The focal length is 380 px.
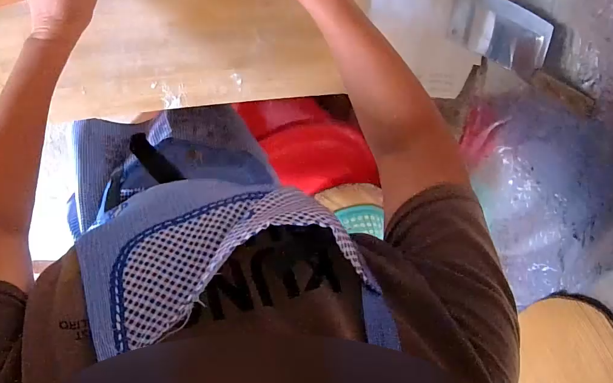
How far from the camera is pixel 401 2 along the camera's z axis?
53.7 cm

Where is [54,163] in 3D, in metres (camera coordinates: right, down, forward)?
(-0.984, -0.097, 1.233)

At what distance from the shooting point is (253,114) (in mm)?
1166

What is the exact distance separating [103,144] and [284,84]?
1.194 feet

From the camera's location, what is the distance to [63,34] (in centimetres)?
28.1

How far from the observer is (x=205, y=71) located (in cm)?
48.1

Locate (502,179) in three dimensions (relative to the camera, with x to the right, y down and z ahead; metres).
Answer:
(0.396, -0.012, 0.671)

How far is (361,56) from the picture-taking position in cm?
36.6

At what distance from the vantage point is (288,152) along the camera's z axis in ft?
3.145

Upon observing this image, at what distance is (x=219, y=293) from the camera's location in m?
0.248

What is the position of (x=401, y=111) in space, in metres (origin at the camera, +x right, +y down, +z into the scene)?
(0.095, -0.074, 0.352)

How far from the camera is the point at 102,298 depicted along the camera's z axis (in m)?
0.211

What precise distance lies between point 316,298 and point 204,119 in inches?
20.52

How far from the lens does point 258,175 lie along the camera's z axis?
1.916ft

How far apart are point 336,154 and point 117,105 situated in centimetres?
67.9
